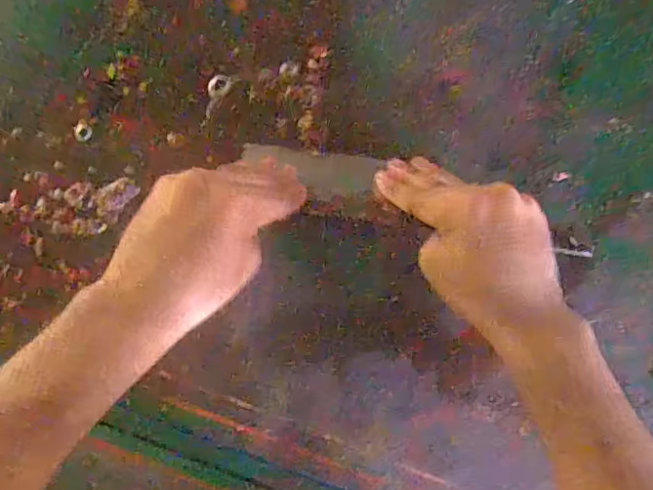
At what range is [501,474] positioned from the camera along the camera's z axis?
39.8cm

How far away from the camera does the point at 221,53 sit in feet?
1.470

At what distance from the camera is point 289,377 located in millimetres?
410

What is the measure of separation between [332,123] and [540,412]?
0.850 feet

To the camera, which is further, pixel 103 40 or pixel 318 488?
pixel 103 40

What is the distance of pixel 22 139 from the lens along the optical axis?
43.0cm

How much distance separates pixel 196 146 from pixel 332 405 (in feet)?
0.743

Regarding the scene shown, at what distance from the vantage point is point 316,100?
0.440 meters

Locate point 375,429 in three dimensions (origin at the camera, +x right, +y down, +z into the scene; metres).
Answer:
(0.036, 0.137, 0.403)

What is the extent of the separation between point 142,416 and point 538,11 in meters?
0.445

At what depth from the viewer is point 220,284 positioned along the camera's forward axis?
0.328 metres

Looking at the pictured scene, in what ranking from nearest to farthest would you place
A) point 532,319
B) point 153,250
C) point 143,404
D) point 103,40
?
point 153,250, point 532,319, point 143,404, point 103,40

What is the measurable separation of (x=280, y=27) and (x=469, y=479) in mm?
386

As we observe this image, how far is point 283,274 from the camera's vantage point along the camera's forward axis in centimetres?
41.0

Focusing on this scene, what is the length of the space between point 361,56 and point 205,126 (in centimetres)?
14.2

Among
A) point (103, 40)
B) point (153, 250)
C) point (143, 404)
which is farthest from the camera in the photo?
point (103, 40)

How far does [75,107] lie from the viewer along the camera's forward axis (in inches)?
17.19

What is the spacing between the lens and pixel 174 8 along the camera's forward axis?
1.501 ft

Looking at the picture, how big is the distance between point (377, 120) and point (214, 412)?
263 millimetres

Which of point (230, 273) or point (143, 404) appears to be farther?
point (143, 404)

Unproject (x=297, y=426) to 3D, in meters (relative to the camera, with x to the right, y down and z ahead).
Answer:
(-0.022, 0.136, 0.406)

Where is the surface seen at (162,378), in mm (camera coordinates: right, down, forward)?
(-120, 98, 398)

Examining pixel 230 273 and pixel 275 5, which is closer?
pixel 230 273
